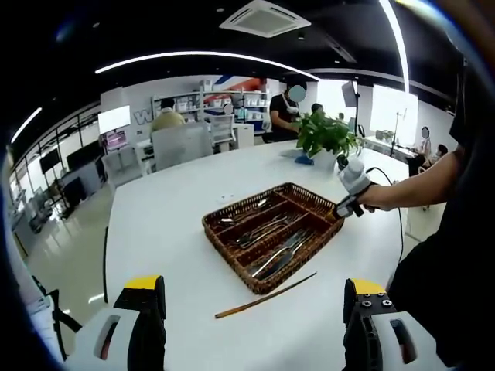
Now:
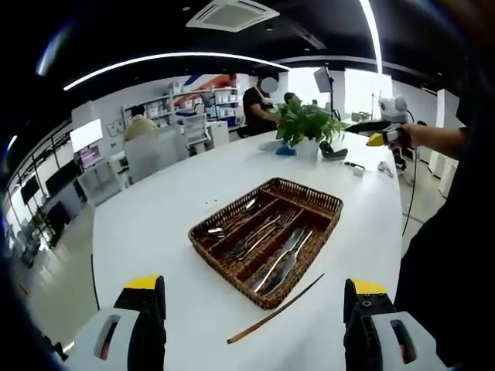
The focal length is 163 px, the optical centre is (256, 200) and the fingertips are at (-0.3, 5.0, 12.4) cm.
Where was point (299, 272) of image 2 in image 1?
[294, 266]
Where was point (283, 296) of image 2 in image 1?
[274, 285]
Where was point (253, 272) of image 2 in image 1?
[252, 260]
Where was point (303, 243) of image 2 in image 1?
[303, 242]
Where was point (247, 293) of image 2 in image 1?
[244, 277]
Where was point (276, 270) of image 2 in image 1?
[273, 262]
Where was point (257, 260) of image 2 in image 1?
[258, 250]
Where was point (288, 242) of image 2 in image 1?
[289, 240]
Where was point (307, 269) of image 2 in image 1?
[301, 265]
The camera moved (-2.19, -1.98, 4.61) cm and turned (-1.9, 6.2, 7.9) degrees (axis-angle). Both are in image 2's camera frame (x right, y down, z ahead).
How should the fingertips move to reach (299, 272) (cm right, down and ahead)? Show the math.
In image 1: (294, 266)
Lens distortion: too large to triangulate
Depth ≈ 25.7 cm
Right of the camera ≈ 7.4 cm
Down from the camera ≈ 12.5 cm
Offset = (right, down, depth) − fingertips = (7.4, 12.5, 25.7) − (-0.3, 5.0, 12.4) = (7.7, 7.5, 13.3) cm
Would the fingertips close on that exact spot? no
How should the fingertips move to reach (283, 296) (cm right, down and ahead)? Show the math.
In image 1: (274, 285)
Lens distortion: too large to triangulate
Depth ≈ 24.6 cm
Right of the camera ≈ 4.6 cm
Down from the camera ≈ 16.6 cm
Offset = (right, down, depth) − fingertips = (4.6, 16.6, 24.6) − (-0.3, 5.0, 12.4) = (4.9, 11.6, 12.2) cm
Would the fingertips close on that exact spot? no
